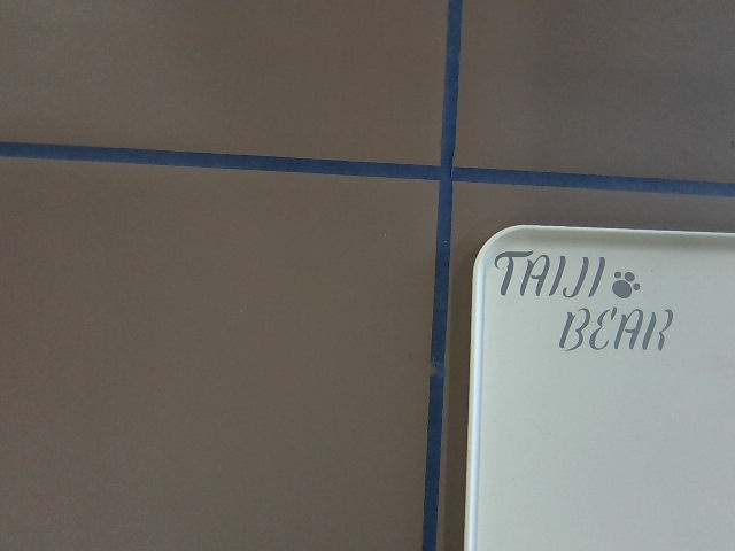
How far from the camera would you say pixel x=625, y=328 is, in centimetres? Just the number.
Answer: 37.6
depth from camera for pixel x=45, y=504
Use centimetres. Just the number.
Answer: 36.0
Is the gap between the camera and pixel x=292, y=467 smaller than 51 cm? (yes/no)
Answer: yes
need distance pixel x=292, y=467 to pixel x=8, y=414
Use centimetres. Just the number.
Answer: 19.4
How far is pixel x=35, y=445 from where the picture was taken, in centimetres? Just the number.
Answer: 35.9
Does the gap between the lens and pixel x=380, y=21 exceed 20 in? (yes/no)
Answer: no
